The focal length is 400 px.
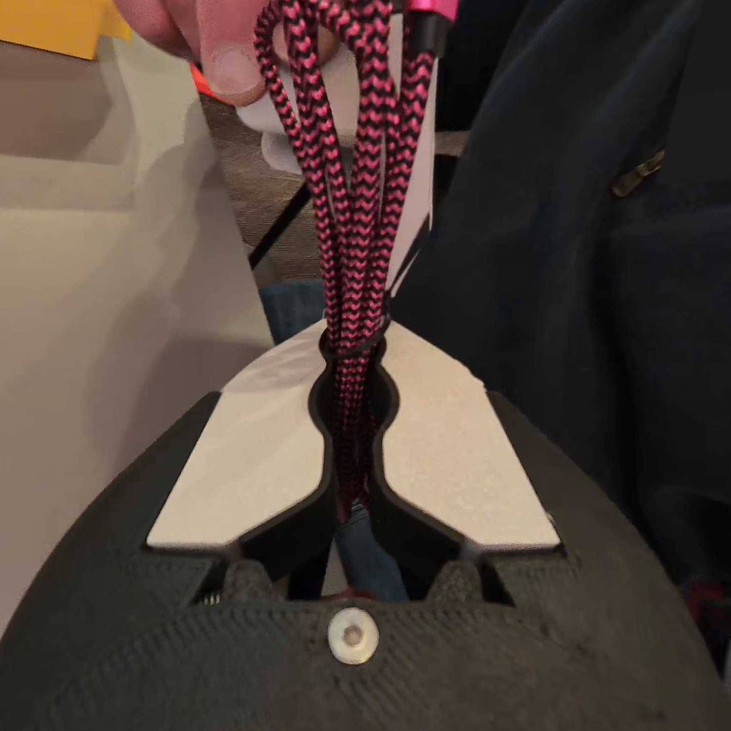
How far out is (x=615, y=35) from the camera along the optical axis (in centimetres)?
24.8

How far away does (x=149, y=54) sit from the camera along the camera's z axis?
1.010 feet

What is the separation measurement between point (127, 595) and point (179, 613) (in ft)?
0.04

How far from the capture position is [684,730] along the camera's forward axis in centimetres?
4.7

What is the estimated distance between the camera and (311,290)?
416 mm

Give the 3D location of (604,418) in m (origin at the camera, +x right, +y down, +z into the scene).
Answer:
(0.148, 0.033, 0.258)

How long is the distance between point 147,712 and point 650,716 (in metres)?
0.05

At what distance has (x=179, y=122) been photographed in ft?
1.00

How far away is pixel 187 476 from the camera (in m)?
0.07

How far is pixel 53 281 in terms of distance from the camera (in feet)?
0.74

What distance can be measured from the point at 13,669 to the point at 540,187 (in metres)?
0.31

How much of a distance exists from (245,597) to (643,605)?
54mm

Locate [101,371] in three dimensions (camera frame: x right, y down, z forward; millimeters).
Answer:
(-153, 3, 229)

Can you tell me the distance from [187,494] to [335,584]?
238 millimetres

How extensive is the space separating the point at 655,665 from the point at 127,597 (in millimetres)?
69

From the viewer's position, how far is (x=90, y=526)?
0.213 feet

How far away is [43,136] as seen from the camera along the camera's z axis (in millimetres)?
245

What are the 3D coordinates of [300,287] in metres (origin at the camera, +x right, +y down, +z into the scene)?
(-0.068, -0.080, 0.411)
